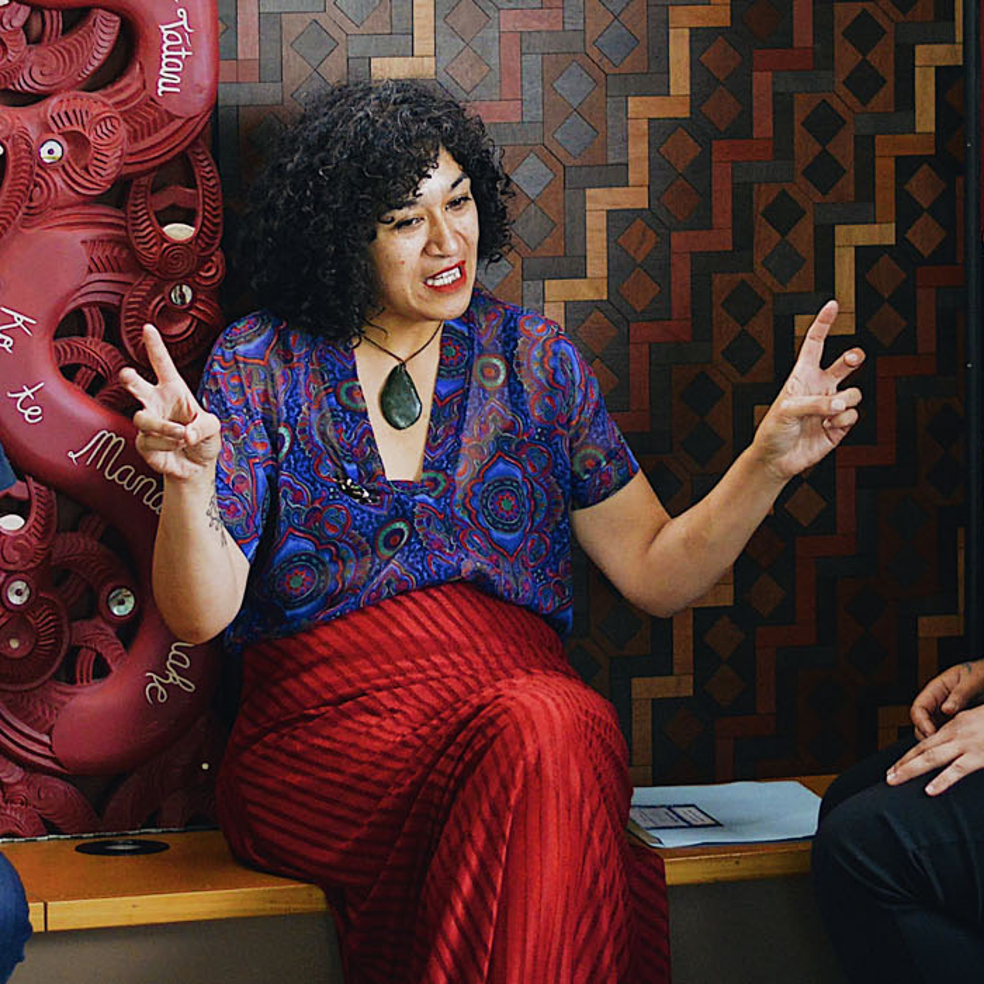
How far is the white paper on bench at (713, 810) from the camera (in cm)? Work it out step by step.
Edges: (629, 820), (819, 809)
Actual size ≈ 33.3 cm
Size in pixels = √((819 - 629)² + (820 - 809)²) = 190 px
Focal length ≈ 1950 px
Distance = focal length · actual size / size in pixels = 1950 · 33.3 / 190 = 341.8 cm
